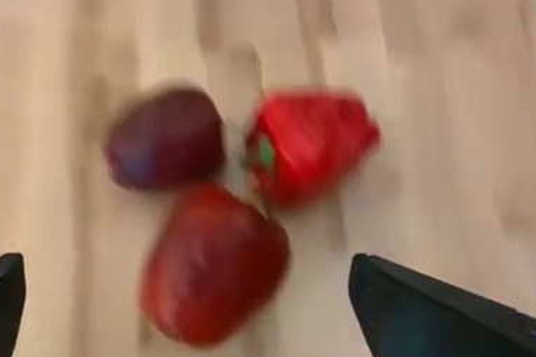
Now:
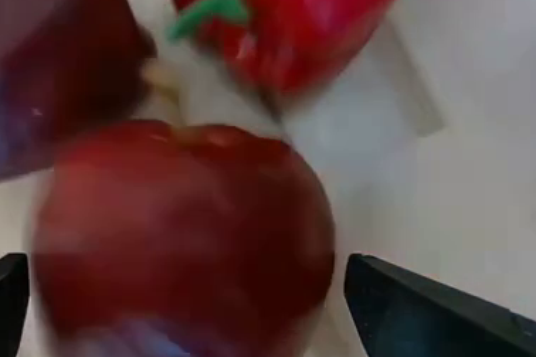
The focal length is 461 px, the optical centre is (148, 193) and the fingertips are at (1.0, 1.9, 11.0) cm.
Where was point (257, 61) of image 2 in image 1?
[270, 182]
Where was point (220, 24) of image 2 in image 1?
[261, 167]
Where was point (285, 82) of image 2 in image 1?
[278, 196]
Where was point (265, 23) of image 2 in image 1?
[279, 172]
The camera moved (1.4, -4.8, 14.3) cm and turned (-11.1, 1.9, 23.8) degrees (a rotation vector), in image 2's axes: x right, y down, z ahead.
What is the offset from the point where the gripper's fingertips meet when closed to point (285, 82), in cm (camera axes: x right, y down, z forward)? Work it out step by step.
Match in image 1: (278, 196)
Lens distortion: small
Corrected for the turn = (278, 196) rotated by (11.1, -1.9, -23.8) degrees = (237, 57)
Shift in x = 237 - 285 = -48 px
Pixels from centre = 237 - 148 = 89 px
Depth = (focal length * move right - pixels from centre * move ahead) / shift = (461 * 1.4 - 89 * 14.3) / (-48) = (645.4 - 1272.7) / (-48) = -627.3 / (-48) = 13.1 cm
Right of the camera = (x - centre x) * depth / focal length = (285 - 148) * 13.1 / 461 = 3.9 cm
Down from the camera = (y - centre y) * depth / focal length = (82 - 193) * 13.1 / 461 = -3.2 cm
Offset = (right, down, depth) - fingertips = (3.9, -3.2, 13.1) - (1.0, 1.9, 11.0) = (2.9, -5.1, 2.1) cm
Between the fingers? no
